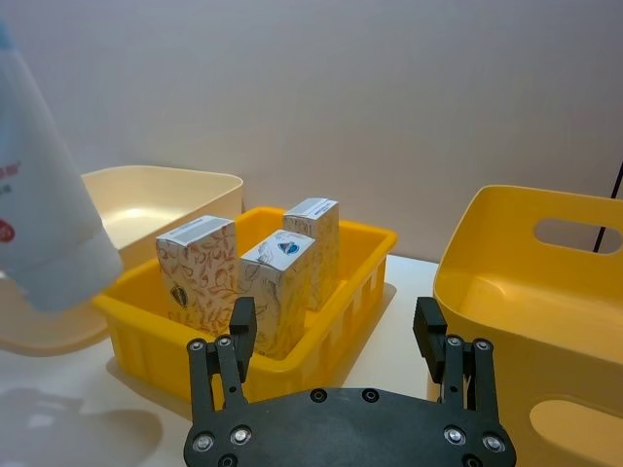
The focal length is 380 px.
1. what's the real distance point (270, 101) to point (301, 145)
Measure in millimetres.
roughly 72 mm
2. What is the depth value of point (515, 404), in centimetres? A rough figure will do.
roughly 19 cm
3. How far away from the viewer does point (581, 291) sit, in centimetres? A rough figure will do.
roughly 41 cm
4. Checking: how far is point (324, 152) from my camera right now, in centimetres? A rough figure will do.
roughly 51 cm
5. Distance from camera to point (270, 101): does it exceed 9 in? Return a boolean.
true
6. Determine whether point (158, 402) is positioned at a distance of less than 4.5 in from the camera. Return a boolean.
false
